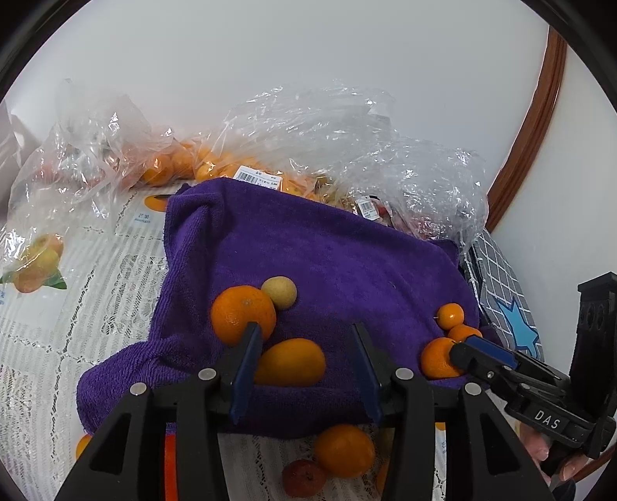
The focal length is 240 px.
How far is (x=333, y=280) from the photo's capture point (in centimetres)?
22.5

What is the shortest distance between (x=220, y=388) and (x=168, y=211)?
143 mm

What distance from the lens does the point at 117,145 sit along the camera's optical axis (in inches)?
6.35

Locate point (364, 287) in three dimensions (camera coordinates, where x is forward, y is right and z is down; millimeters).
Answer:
(237, 57, 37)

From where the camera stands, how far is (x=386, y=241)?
301 millimetres

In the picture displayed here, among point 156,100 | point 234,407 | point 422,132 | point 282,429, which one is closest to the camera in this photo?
point 234,407

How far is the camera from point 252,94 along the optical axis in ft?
0.985

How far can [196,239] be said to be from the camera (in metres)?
0.157

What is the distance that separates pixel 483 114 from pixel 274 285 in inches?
24.22

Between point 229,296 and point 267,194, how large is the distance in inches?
5.66

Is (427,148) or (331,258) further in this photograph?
(427,148)

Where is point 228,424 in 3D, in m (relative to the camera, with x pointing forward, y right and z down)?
(0.059, -0.026, 0.056)

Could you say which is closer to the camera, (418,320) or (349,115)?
(418,320)

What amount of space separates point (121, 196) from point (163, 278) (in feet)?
0.381

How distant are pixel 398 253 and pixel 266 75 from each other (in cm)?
32.7

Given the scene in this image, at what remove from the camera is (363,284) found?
0.783ft

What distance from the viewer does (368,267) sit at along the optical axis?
26.6 centimetres

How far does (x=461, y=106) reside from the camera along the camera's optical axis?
1.231 ft

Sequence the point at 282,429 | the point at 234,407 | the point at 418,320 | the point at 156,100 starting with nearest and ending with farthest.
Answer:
the point at 234,407 → the point at 282,429 → the point at 418,320 → the point at 156,100

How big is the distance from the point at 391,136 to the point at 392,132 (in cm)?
2.8

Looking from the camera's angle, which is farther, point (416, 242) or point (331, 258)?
point (416, 242)

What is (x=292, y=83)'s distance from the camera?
1.008 ft

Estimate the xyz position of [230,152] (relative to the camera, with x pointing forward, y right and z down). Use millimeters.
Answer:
(281, -101, -128)
